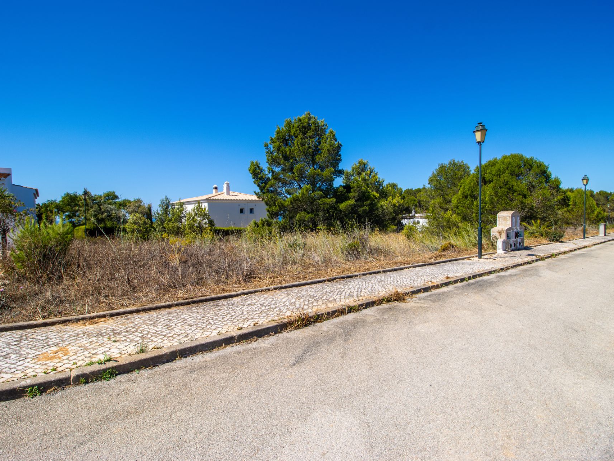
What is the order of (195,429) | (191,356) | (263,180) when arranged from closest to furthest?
1. (195,429)
2. (191,356)
3. (263,180)

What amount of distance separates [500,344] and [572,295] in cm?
359

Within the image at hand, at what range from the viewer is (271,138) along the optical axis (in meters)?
21.5

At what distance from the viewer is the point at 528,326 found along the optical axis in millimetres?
4210

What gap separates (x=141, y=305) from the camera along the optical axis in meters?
4.90

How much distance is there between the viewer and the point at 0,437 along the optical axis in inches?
86.9

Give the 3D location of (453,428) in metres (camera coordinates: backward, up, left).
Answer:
(-2.19, -1.42, -1.06)

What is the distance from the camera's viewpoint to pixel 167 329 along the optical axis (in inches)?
157

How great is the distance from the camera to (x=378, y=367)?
3.11m

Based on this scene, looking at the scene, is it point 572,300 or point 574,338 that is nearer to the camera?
point 574,338

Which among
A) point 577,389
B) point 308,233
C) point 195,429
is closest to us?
point 195,429

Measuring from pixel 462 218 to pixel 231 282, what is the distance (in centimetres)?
1699

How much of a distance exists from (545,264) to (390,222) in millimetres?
20760

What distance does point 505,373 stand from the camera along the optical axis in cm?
293

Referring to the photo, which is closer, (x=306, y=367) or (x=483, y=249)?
(x=306, y=367)

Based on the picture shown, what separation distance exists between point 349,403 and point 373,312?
251 centimetres

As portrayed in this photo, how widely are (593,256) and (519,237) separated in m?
2.44

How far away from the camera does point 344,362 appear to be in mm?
3237

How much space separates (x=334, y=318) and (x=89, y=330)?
3.30m

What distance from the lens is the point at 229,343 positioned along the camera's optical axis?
3.76 m

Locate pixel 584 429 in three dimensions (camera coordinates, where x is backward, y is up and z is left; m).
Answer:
(-2.15, -1.41, -1.97)

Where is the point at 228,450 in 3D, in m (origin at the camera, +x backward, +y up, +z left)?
(-2.02, -1.45, 0.52)

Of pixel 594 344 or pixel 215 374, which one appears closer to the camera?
pixel 215 374
